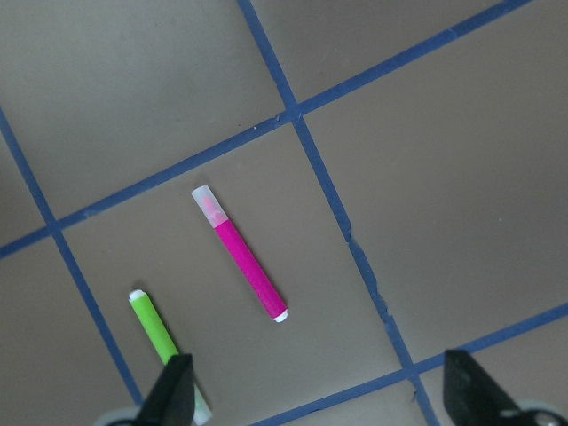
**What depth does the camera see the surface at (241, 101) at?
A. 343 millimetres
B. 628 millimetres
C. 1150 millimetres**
A

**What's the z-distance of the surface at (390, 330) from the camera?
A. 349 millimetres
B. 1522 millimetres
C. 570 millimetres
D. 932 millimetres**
A

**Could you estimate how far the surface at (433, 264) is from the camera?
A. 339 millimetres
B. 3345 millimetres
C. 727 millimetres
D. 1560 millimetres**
A

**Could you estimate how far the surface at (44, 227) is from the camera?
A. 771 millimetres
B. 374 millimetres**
B

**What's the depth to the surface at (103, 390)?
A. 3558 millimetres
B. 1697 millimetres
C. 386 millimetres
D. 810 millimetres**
C

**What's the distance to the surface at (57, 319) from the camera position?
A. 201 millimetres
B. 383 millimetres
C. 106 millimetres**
B

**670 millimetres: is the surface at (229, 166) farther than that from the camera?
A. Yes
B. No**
B

